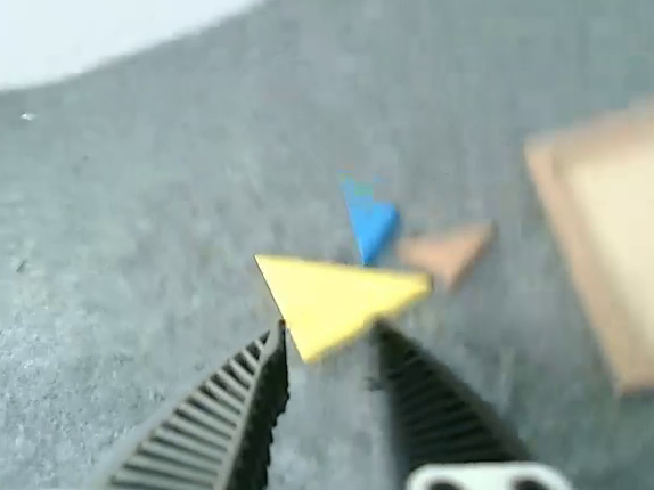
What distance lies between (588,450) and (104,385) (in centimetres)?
22.1

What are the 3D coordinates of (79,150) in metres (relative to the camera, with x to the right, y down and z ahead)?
(-0.178, -0.067, 0.375)

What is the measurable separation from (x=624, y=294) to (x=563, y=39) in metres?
0.145

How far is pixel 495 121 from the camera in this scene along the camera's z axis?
25.9cm

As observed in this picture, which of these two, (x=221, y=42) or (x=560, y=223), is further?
(x=221, y=42)

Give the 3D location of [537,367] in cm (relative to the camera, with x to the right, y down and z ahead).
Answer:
(8.1, 4.7, 19.6)

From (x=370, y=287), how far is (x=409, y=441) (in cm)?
14.6

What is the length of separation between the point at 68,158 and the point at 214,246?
0.551ft

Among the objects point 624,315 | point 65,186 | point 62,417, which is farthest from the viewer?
point 65,186

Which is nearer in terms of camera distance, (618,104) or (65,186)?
(618,104)

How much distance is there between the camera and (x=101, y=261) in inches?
12.18

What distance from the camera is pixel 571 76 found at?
256 mm

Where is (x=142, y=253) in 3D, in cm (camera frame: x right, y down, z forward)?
(-10.6, 0.5, 29.9)

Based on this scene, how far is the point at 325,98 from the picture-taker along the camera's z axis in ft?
1.034

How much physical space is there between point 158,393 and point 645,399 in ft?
0.673

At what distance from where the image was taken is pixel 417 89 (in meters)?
0.290

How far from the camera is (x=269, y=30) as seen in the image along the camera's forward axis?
371 millimetres

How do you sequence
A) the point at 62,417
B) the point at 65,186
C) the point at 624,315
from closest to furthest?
the point at 624,315 → the point at 62,417 → the point at 65,186

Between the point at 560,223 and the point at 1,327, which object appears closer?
the point at 560,223

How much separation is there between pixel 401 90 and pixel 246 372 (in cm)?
22.7

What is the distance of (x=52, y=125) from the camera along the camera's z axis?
1.321 feet

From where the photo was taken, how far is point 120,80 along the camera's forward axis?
15.92 inches

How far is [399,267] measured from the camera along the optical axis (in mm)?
237
